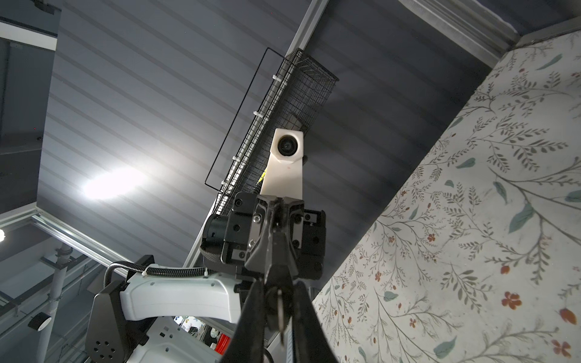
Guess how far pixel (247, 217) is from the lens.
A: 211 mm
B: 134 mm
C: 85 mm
A
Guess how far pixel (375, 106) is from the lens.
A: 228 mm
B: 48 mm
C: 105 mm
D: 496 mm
D
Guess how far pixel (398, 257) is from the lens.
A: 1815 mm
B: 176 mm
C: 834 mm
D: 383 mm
D
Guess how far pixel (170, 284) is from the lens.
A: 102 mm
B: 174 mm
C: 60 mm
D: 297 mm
D
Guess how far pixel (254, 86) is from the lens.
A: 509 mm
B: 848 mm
A
